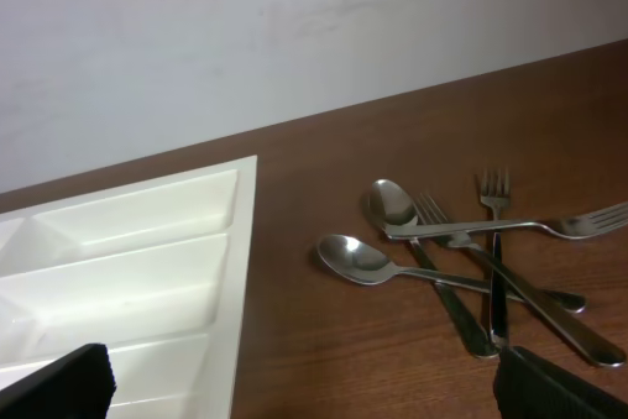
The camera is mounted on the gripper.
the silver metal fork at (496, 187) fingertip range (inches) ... 13.7
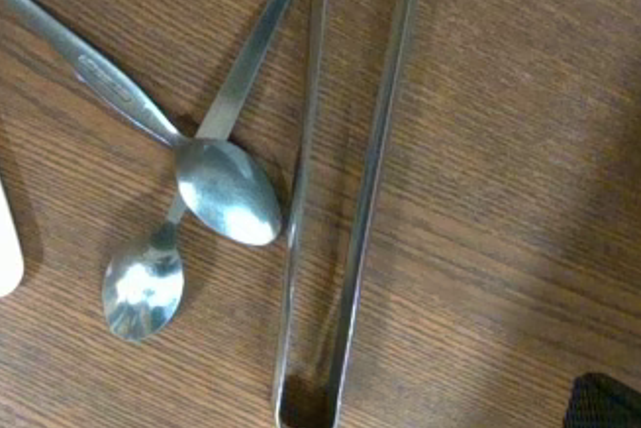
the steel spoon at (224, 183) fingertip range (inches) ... 5.1
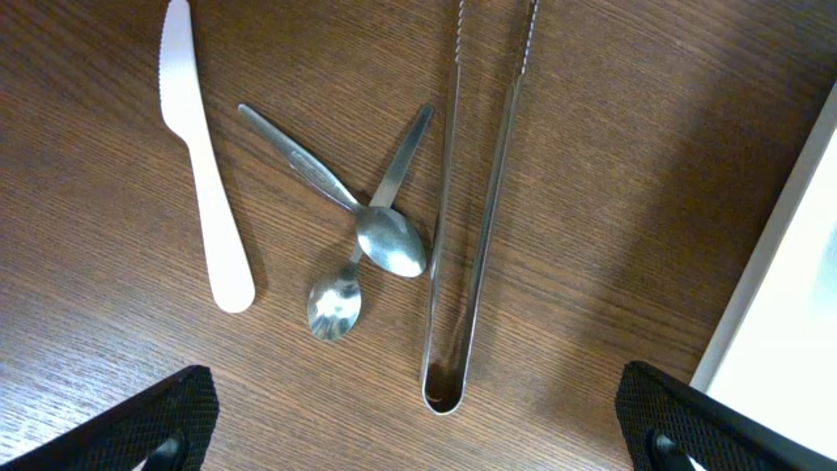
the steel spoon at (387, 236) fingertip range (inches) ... 5.2
